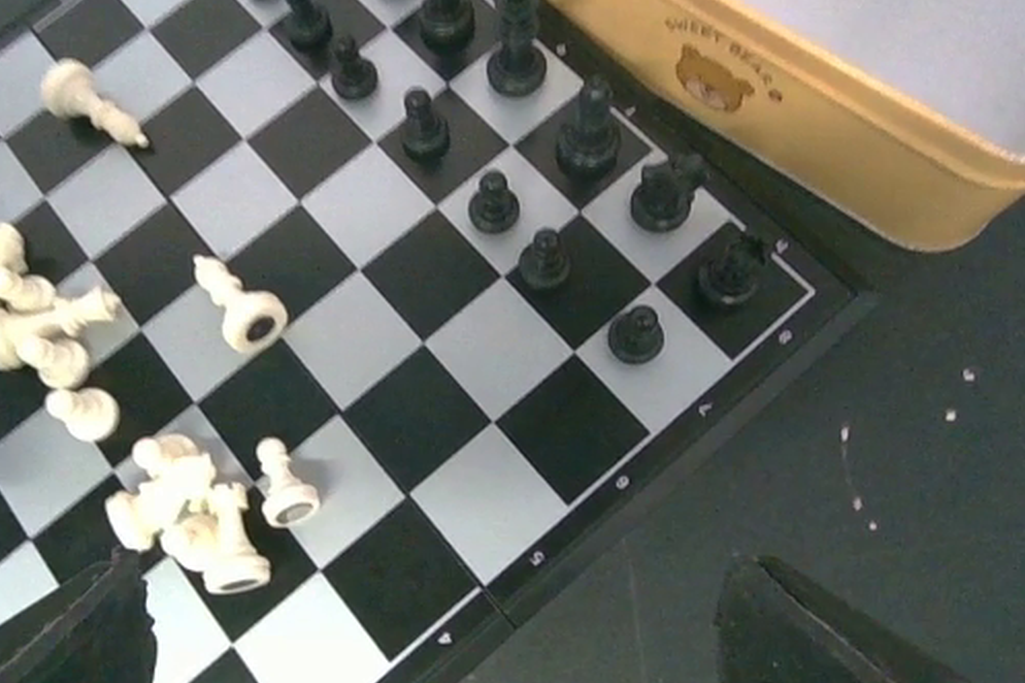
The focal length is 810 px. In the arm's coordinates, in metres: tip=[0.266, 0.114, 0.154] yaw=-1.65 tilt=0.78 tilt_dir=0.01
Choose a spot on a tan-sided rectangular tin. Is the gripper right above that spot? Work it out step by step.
Tan-sided rectangular tin: pixel (731, 77)
Going straight down, the gripper lands at: (477, 600)
Error right in the picture ≈ 0.081 m
Error up in the picture ≈ 0.149 m
Picture right, in the arm's axes = (cos(yaw), sin(yaw)) = (cos(-1.65), sin(-1.65)) = (-0.079, -0.997)
Picture up, in the arm's axes = (-sin(yaw), cos(yaw)) = (0.997, -0.079)
Move = error right × picture right + error up × picture up = 0.081 × (-0.079, -0.997) + 0.149 × (0.997, -0.079) = (0.142, -0.093) m
Target = tip + move = (0.266, 0.114) + (0.142, -0.093) = (0.408, 0.021) m
Length of the move = √(0.142² + (-0.093)²) = 0.170 m
Lined up (within 0.02 m)? 0.170 ≥ 0.02, so no
